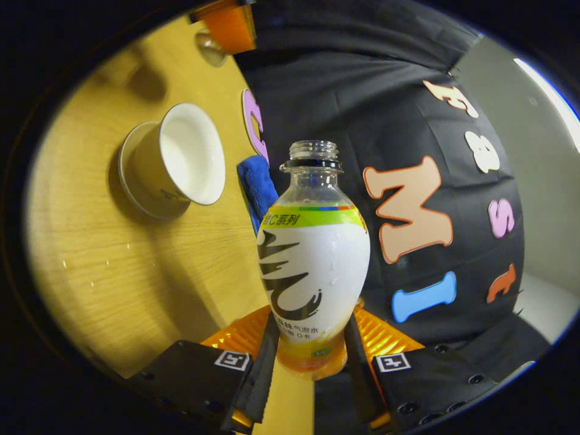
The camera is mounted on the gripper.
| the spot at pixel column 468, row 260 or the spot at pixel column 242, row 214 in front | The spot at pixel column 242, row 214 |
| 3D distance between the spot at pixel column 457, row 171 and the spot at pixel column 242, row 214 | 851 mm |
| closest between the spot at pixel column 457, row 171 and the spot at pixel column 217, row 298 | The spot at pixel column 217, row 298 |
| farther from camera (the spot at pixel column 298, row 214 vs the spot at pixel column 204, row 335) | The spot at pixel column 204, row 335 |
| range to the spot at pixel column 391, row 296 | 633 mm |
